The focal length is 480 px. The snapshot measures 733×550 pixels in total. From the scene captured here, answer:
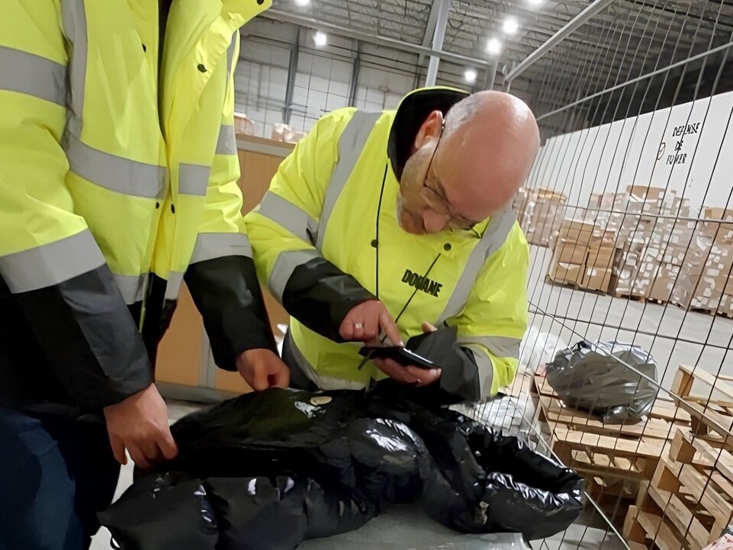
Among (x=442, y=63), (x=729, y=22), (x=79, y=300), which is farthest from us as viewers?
(x=442, y=63)

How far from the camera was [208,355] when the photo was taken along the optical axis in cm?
248

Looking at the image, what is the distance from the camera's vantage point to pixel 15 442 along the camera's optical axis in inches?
28.9

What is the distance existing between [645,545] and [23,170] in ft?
8.47

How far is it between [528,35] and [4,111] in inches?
390

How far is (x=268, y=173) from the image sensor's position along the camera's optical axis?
2.18 meters

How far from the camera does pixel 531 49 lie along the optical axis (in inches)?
339

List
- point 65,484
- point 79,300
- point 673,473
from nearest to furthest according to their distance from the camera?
point 79,300 < point 65,484 < point 673,473

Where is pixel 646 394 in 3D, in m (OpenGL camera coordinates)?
(1.34, -0.57, -2.31)

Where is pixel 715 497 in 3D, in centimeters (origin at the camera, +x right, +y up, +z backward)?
(124, -79, -172)

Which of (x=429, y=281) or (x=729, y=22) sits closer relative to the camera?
(x=429, y=281)

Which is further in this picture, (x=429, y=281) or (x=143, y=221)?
(x=429, y=281)

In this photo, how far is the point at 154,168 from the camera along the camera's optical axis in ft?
2.37

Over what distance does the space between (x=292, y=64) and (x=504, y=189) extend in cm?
1158

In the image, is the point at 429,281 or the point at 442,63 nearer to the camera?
the point at 429,281

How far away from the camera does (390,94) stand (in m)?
12.0

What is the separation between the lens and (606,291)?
9.74ft

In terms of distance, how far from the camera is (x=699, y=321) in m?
5.68

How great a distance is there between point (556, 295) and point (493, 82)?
3268 millimetres

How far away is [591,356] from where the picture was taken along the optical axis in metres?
2.26

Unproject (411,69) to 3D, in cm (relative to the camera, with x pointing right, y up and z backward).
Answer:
(112, 511, -1200)

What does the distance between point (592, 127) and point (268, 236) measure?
1.63 metres

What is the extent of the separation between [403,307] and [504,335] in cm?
23
